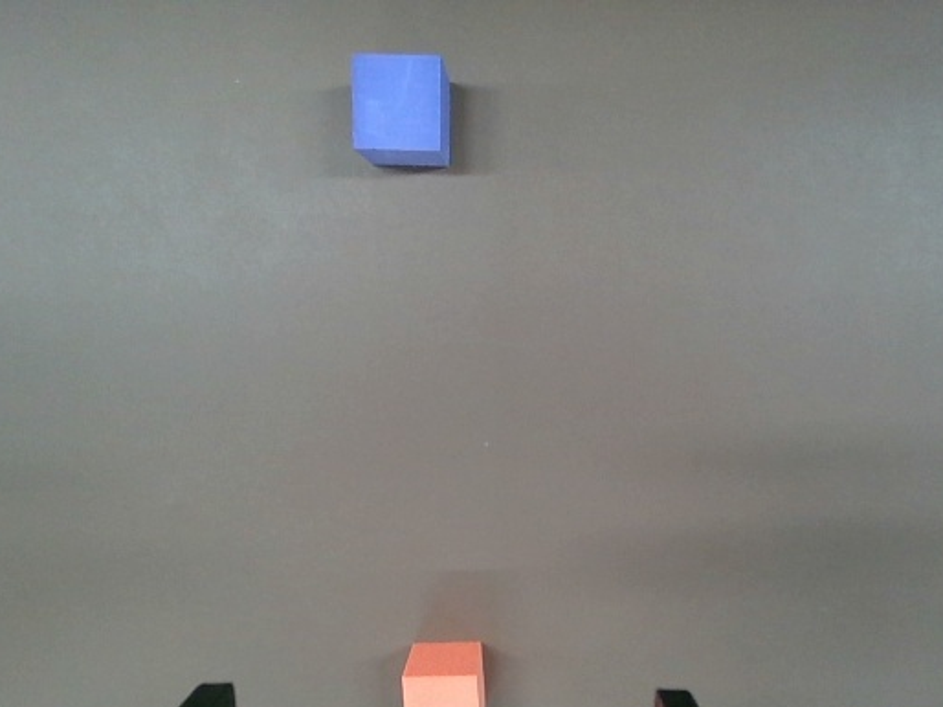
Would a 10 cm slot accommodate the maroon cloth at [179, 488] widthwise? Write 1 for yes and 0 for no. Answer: No maroon cloth visible.
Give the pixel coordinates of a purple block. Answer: [400, 105]
